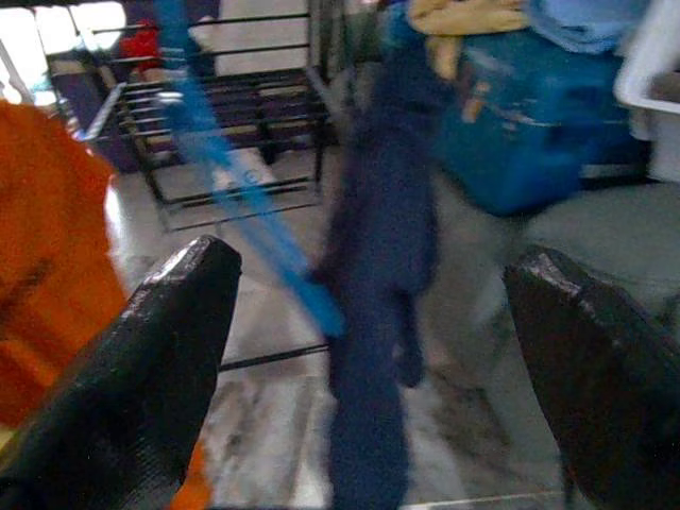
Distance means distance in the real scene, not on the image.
The spot at pixel (630, 370) lies at a distance from the spot at pixel (546, 278) of about 2.5 cm.
From the camera's viewpoint, the farther of the spot at pixel (166, 313) and the spot at pixel (487, 306) is the spot at pixel (487, 306).
Along the camera's viewing axis, the spot at pixel (630, 370) is 6.0 cm out.
A string stretched from the spot at pixel (498, 454) to the spot at pixel (487, 306) would measure 35.9 cm.
Between the spot at pixel (166, 313) and the spot at pixel (113, 452), the distance is 2.0 cm.
The z-distance from the camera to the spot at pixel (256, 366) is 101.4 cm.
The depth of the spot at pixel (546, 278) exceeds that of the spot at pixel (113, 452) by 2.5 cm.
